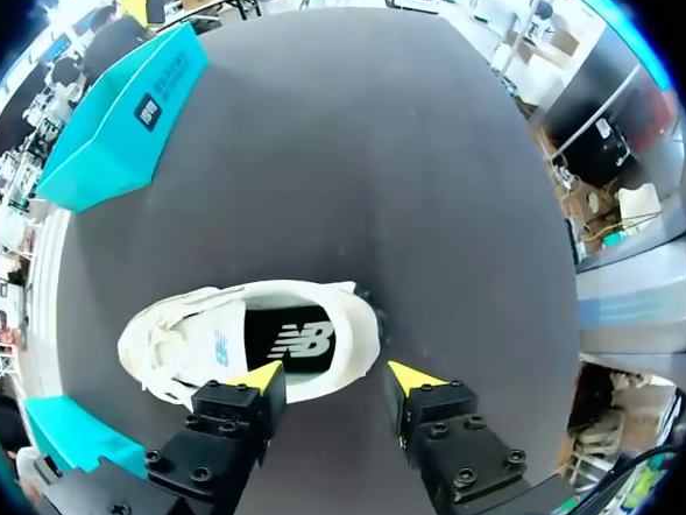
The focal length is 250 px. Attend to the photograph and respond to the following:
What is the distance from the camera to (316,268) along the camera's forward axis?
0.25 m

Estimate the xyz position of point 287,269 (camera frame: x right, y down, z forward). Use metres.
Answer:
(-0.058, 0.013, 0.253)

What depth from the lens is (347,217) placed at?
267 mm

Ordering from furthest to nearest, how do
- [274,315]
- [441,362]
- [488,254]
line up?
[488,254] → [441,362] → [274,315]

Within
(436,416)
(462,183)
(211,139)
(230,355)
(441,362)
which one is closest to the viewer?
(436,416)

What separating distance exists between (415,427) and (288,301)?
0.14 m

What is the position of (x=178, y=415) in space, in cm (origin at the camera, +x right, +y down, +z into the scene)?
(-20.3, 19.3, 20.7)

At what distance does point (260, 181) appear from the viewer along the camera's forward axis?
281mm

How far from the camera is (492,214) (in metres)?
0.27

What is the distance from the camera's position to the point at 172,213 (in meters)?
0.27

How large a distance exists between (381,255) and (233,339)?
6.61 inches

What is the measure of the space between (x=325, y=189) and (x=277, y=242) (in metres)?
0.08

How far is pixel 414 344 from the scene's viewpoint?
0.23 m

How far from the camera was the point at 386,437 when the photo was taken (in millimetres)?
206

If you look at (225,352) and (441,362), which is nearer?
(225,352)

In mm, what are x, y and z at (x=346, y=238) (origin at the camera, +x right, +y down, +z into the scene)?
(4, -20, 261)

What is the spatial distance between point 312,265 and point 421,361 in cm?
15.1

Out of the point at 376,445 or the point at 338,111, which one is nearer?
the point at 376,445

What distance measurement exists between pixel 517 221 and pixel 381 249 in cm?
19.6

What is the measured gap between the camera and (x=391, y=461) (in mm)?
197

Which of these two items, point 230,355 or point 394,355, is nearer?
point 230,355

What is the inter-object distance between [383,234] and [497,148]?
243 mm

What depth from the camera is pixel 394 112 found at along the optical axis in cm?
30.9
